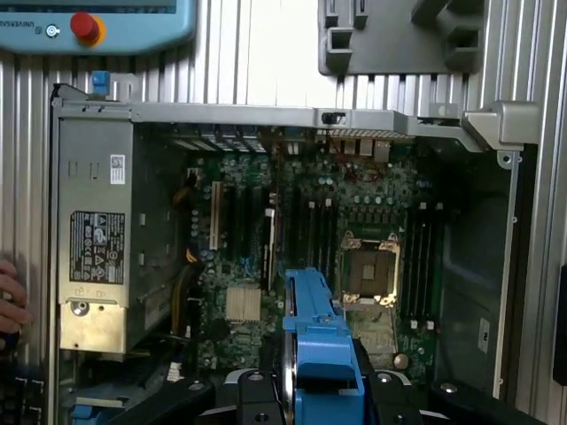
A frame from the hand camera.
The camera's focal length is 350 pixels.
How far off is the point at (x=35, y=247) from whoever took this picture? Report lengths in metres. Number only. 0.491
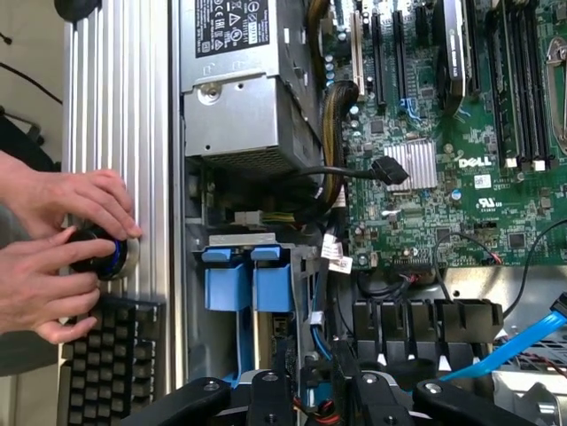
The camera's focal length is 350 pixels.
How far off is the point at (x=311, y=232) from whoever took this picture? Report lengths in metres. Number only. 0.318
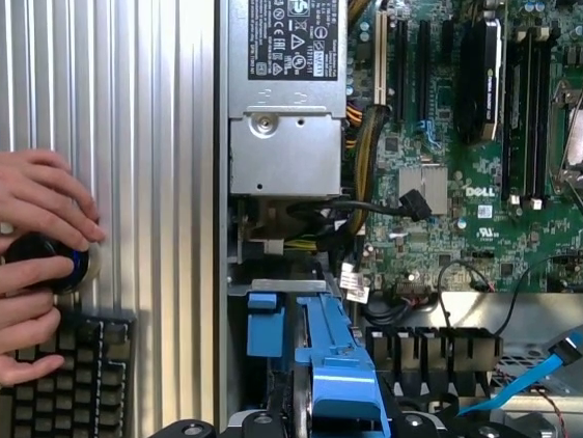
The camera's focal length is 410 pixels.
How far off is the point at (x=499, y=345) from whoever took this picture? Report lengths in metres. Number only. 0.305
